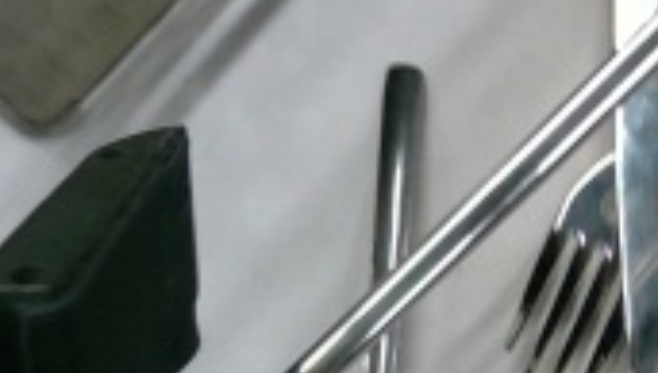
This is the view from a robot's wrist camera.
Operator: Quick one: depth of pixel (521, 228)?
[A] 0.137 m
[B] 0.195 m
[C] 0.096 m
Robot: [B]
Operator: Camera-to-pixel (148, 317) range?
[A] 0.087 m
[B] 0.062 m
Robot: [A]
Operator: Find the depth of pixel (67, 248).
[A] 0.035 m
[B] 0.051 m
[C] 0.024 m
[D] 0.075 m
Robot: [D]
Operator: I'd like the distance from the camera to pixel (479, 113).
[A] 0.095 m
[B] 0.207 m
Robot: [B]
